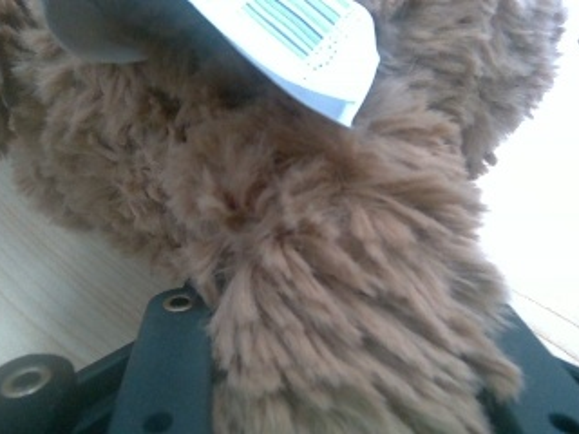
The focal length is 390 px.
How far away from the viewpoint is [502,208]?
0.187 meters

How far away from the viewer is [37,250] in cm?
14.5

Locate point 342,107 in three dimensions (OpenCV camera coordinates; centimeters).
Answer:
(0.9, -1.9, 7.0)

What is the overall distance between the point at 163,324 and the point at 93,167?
4.4 cm

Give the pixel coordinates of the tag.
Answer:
(286,35)

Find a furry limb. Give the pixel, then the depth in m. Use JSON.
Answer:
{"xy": [313, 299], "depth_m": 0.064}

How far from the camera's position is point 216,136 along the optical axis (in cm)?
7.7

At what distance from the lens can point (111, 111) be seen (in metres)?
0.083

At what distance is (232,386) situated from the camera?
0.062 metres

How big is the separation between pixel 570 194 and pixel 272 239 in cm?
19.3

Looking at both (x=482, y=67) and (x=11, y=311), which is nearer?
(x=482, y=67)

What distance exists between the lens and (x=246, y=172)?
7.4 cm

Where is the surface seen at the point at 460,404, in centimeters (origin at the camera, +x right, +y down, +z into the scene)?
(2.5, 2.7, 5.9)

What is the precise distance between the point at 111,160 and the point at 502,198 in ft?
0.579

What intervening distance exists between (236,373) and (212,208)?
30 mm

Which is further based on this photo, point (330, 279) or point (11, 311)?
point (11, 311)

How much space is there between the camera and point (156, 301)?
0.076 metres

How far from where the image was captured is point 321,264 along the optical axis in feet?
0.219

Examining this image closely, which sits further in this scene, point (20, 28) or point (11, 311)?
point (11, 311)
